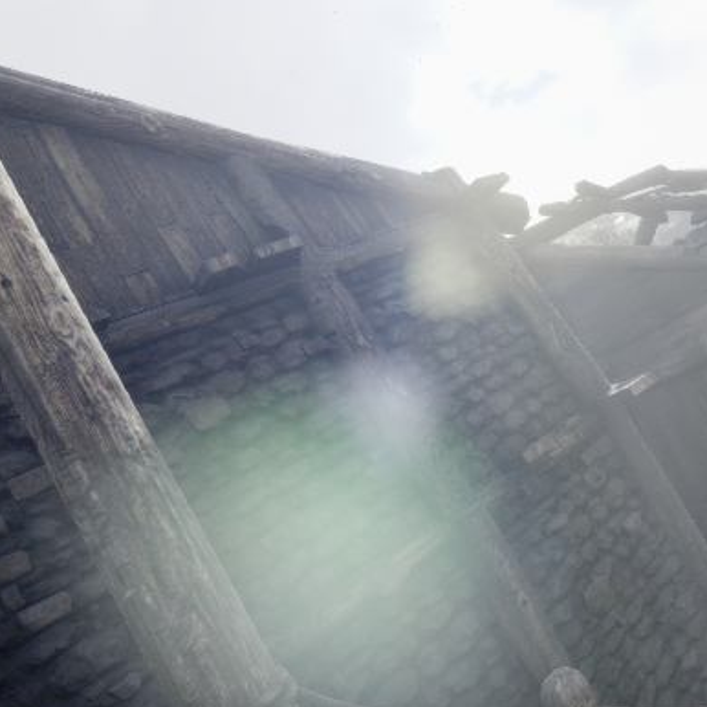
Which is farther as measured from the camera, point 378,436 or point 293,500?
point 378,436

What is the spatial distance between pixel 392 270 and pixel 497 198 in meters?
1.94

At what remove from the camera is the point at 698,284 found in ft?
27.5

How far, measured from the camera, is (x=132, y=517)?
2.67 m

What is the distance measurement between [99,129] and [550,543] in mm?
5980

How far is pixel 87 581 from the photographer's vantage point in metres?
4.52

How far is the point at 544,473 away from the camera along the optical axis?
6.10m

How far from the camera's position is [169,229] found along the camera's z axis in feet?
19.0

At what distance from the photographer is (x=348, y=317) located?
588 cm

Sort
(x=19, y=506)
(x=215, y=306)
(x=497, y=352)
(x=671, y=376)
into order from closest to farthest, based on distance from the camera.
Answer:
(x=19, y=506) < (x=215, y=306) < (x=497, y=352) < (x=671, y=376)

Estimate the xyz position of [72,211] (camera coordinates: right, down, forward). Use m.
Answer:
(-2.46, -1.27, 5.51)

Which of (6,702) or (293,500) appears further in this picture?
(293,500)

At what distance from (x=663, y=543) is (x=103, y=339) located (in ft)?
20.3

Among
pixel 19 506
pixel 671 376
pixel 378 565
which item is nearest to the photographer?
pixel 19 506

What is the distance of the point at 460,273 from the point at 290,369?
2.46 meters

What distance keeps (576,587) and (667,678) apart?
1.46 m

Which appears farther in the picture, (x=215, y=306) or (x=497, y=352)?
(x=497, y=352)

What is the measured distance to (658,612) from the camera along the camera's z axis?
6.06 m

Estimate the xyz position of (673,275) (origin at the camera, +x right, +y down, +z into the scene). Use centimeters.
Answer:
(505, -123, 865)

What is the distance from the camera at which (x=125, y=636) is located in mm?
4464

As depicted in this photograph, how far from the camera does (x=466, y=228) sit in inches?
277

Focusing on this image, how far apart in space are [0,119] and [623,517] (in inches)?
288

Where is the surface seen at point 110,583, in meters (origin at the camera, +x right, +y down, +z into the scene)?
(-1.00, 0.97, 2.66)
